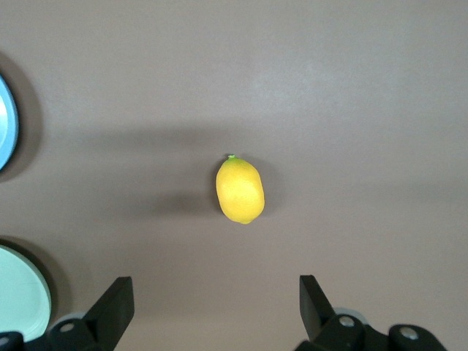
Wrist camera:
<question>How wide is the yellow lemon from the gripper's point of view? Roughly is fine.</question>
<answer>6 cm</answer>
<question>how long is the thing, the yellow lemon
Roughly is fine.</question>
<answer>9 cm</answer>
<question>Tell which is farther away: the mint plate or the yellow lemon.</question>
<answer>the mint plate</answer>
